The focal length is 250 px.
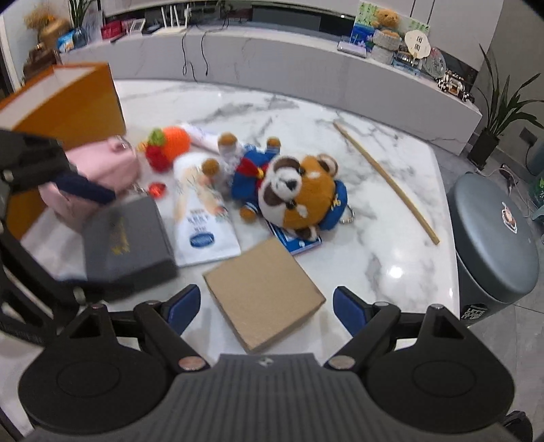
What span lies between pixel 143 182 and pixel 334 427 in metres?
0.28

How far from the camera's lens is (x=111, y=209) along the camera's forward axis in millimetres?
195

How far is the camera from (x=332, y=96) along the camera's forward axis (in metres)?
1.13

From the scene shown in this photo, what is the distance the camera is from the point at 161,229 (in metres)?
0.19

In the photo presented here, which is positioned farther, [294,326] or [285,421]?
[294,326]

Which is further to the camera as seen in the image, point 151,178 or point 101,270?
point 151,178

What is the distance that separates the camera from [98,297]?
0.412ft

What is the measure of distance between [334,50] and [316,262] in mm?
1166

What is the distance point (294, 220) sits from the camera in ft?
0.68

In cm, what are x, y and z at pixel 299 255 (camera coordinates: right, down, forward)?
(2.8, 2.3, 22.3)

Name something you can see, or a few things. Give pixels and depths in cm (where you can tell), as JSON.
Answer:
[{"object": "brown cardboard box", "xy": [264, 294], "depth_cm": 15.4}, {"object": "grey round stool", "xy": [493, 245]}, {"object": "open orange box", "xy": [68, 102], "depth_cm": 19.6}]

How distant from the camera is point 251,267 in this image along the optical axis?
0.16 meters

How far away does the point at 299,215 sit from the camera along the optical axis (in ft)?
0.67

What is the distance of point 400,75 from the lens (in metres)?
0.91

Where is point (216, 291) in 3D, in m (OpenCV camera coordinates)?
(-0.032, 0.039, 0.153)

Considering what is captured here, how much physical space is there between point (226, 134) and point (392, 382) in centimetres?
21.7

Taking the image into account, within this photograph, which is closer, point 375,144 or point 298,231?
point 298,231

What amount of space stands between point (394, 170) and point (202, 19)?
1.51 meters
